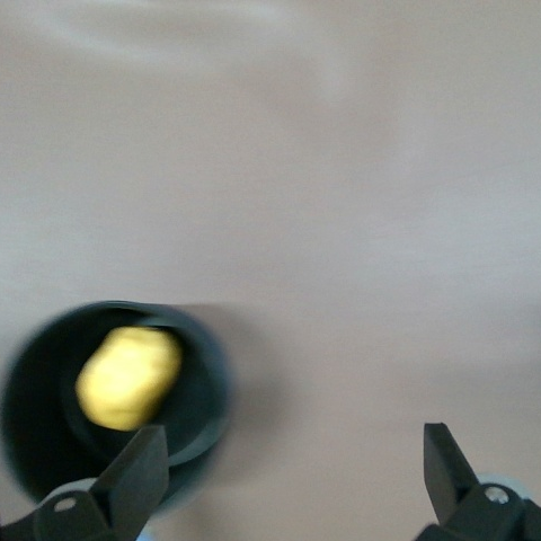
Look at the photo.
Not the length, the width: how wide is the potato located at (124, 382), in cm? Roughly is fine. Close to 7 cm.
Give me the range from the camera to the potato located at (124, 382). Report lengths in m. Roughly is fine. Close to 0.36 m.
